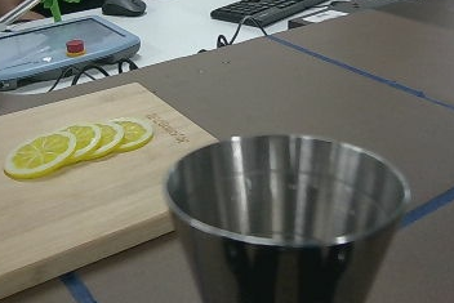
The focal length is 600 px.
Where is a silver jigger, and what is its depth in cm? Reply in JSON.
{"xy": [286, 219], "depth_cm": 14.5}
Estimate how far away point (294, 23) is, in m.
1.019
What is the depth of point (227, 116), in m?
0.592
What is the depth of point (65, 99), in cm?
63.9
